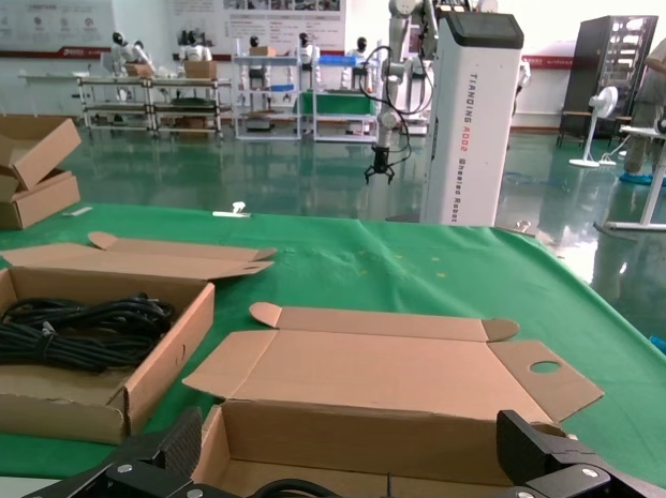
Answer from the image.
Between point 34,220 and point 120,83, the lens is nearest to point 34,220.
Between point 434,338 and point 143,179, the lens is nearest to point 434,338.
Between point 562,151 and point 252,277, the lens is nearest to point 252,277.
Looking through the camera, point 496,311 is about 0.512 m away.
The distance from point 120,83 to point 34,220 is 4.741 m.
